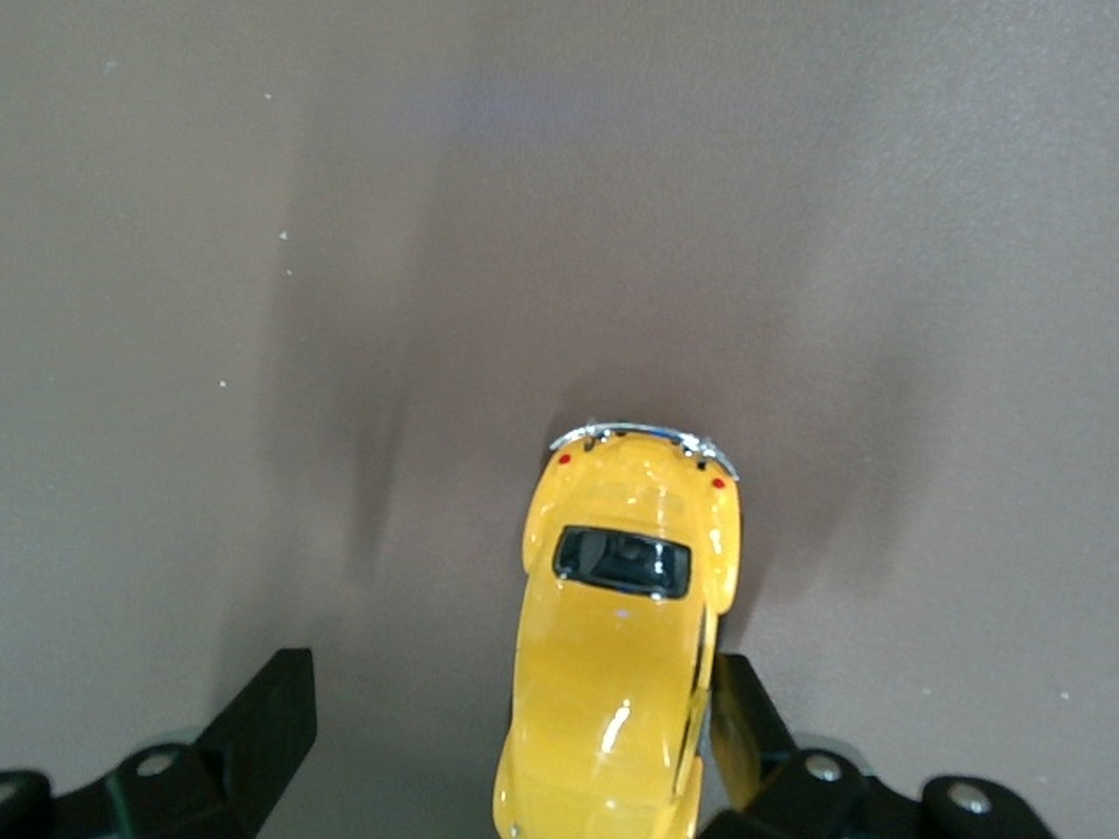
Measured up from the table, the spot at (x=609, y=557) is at 3 centimetres.
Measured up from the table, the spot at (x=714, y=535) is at 2 centimetres.
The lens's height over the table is 15 centimetres.
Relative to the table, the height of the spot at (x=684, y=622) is 3 centimetres.
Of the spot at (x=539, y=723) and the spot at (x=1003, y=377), the spot at (x=1003, y=377) is lower.
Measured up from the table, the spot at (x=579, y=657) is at 3 centimetres.
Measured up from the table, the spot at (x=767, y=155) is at 0 centimetres.
